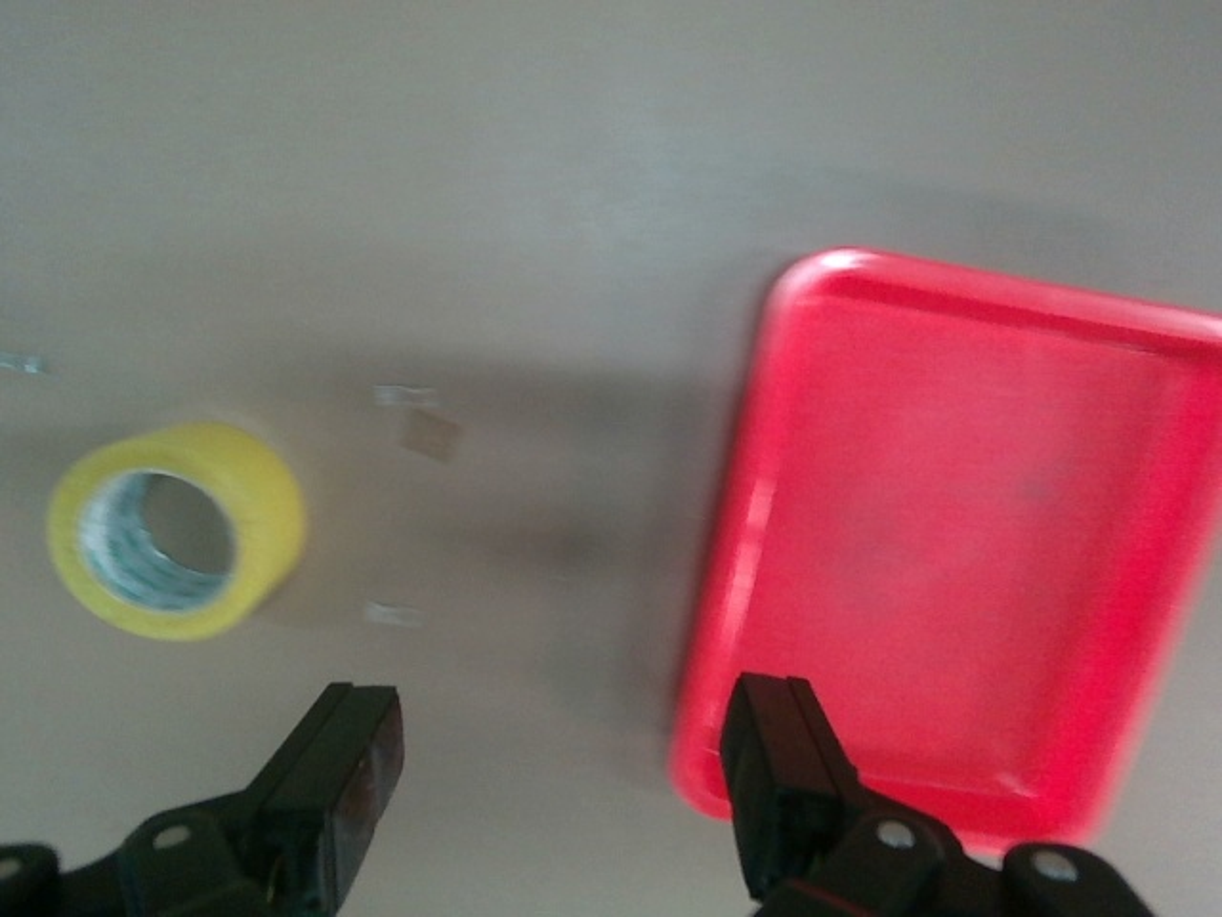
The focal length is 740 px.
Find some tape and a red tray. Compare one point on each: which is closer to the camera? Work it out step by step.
Tape: at (258, 543), depth ≈ 37.3 cm
Red tray: at (993, 556), depth ≈ 42.9 cm
Comparison: 37.3 < 42.9
Answer: tape
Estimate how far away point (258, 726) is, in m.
0.451
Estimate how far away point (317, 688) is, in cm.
44.4
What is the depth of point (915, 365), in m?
0.401
